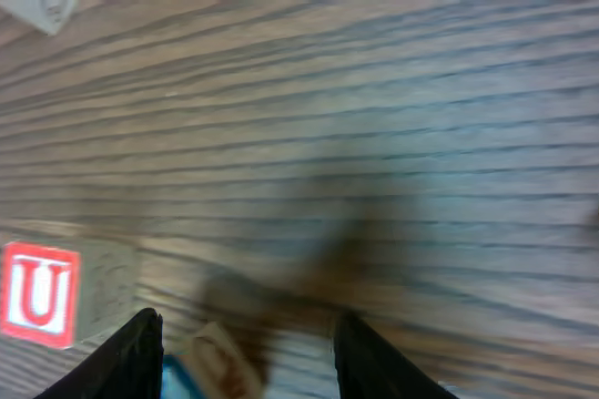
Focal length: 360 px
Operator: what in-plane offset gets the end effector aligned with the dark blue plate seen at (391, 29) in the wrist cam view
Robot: Not found
Operator: Where in the image do you see a blue-edged cube, and how far from the camera (in m)?
Robot: (211, 366), 0.106 meters
